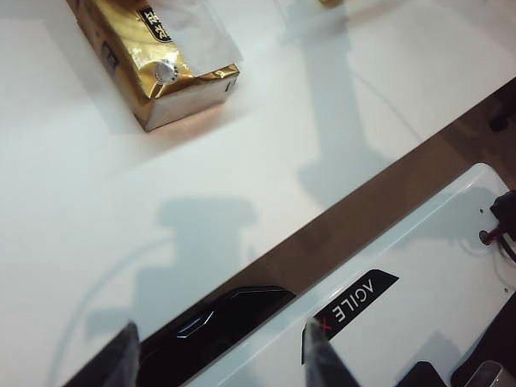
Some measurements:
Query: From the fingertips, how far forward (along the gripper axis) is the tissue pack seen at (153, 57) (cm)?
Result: Ignoring sideways offset, the tissue pack seen at (153, 57) is ahead of the fingertips along the gripper's axis by 29.6 cm.
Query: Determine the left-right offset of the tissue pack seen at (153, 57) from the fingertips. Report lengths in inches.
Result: The side offset from the fingertips to the tissue pack seen at (153, 57) works out to 3.5 in left.
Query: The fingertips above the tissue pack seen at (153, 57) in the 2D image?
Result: No.
